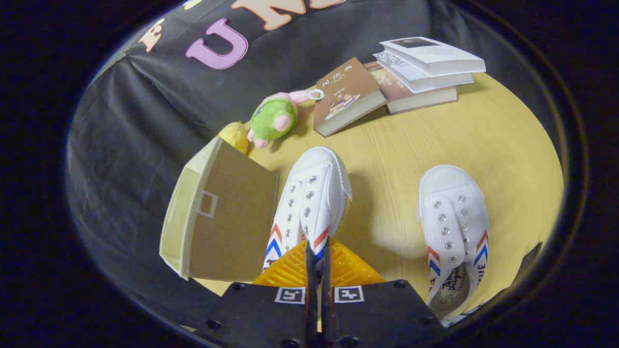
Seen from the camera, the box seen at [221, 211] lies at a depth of 9.5 in.
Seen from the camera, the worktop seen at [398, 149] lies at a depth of 10.5 in.
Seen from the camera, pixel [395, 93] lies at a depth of 11.3 in.
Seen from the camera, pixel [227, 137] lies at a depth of 20.7 in.
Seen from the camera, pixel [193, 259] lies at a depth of 6.5 in.
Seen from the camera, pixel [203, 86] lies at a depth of 25.9 in.
